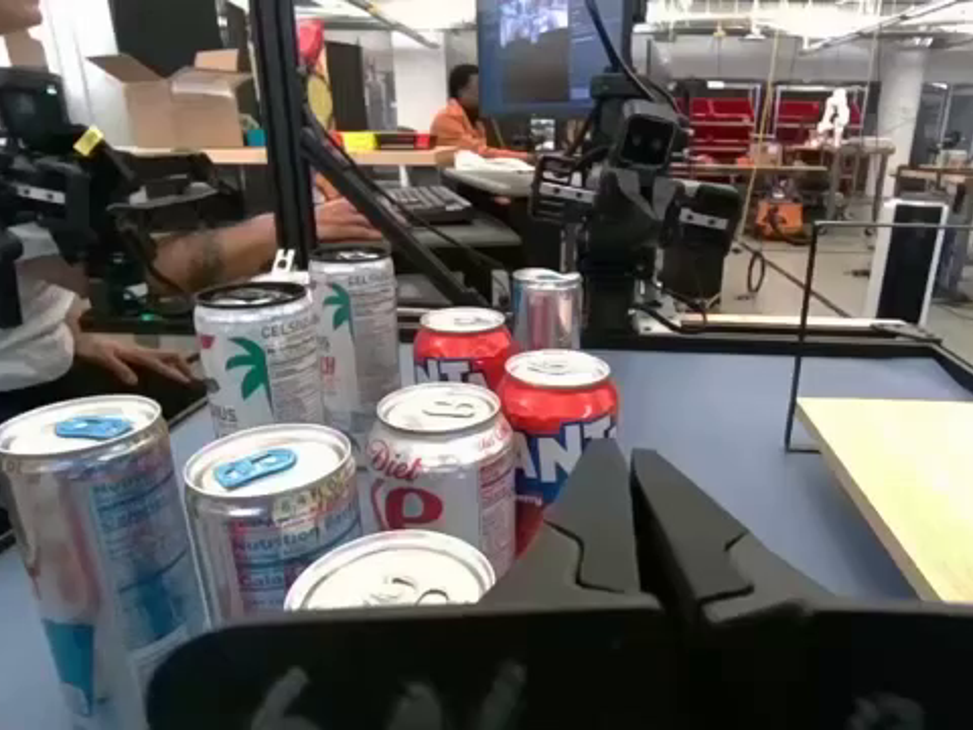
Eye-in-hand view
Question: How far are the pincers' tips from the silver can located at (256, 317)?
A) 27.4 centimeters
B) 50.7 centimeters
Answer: A)

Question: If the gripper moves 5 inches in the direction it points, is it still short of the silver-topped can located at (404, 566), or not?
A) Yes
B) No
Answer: B)

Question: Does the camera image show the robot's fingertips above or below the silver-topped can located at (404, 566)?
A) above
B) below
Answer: A)

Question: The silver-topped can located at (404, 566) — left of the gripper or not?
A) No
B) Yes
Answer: B)

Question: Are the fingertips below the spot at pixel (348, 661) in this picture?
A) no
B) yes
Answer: A)

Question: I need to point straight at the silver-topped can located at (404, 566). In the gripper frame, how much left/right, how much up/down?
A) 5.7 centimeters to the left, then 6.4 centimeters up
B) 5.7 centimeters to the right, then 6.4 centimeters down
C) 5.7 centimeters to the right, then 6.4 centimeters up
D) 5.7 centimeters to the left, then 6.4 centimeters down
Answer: D)

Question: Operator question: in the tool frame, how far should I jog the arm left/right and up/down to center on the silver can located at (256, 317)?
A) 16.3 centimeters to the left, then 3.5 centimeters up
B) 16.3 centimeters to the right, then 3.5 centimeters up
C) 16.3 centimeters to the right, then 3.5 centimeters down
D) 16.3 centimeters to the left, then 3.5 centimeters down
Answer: D)

